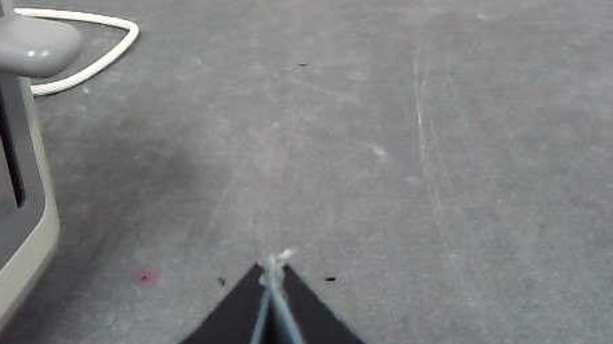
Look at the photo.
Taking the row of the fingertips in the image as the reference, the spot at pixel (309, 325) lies below it.
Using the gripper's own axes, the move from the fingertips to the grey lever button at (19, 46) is 82mm left, 36mm up and 76mm forward.
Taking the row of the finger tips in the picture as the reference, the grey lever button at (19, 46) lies above it.
